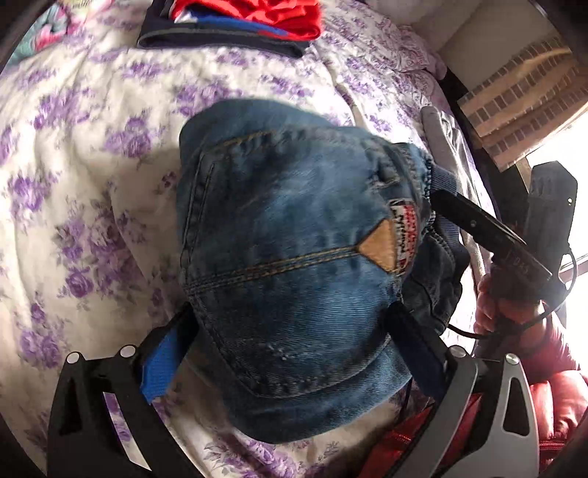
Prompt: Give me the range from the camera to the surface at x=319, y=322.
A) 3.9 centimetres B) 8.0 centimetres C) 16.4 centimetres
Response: B) 8.0 centimetres

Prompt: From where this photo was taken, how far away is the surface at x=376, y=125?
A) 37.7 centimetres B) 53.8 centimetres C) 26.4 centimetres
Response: C) 26.4 centimetres

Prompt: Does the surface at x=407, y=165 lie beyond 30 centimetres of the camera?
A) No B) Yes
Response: A) No

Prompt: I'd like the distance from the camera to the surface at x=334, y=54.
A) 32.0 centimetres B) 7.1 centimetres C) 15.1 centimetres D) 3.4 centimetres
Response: A) 32.0 centimetres

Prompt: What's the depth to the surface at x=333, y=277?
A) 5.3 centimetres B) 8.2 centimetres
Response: B) 8.2 centimetres

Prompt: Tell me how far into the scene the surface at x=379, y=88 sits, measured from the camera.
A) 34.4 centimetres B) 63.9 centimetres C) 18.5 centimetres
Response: A) 34.4 centimetres

